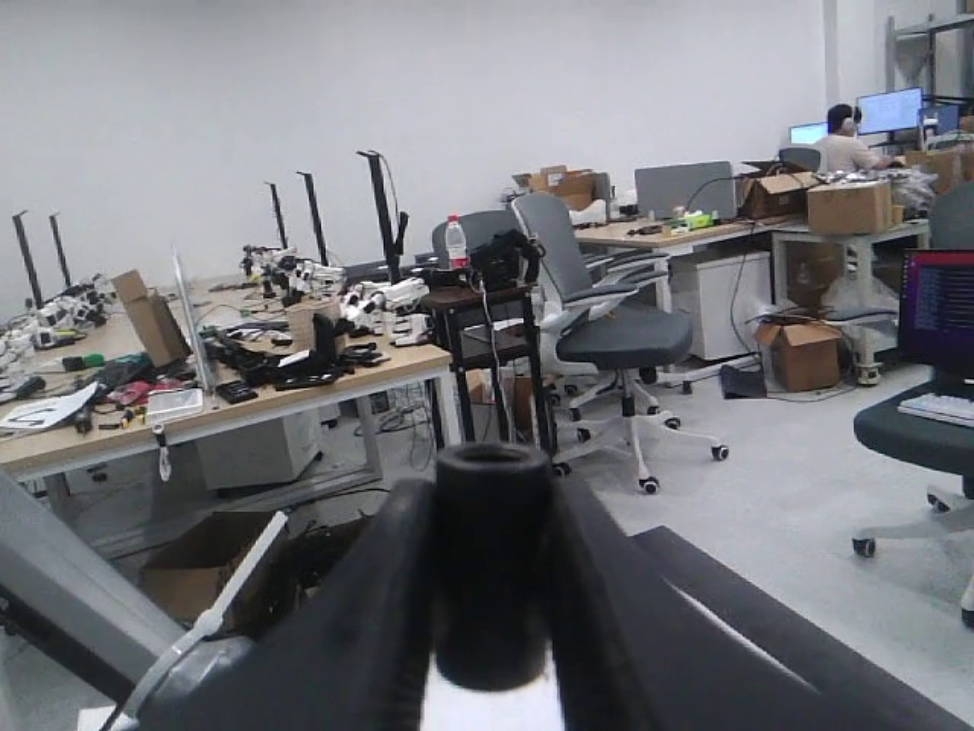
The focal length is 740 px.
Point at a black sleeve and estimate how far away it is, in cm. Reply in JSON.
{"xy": [490, 609], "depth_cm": 10.9}
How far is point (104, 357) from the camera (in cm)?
243.0
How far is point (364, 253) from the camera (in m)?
4.401
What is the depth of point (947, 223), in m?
2.182
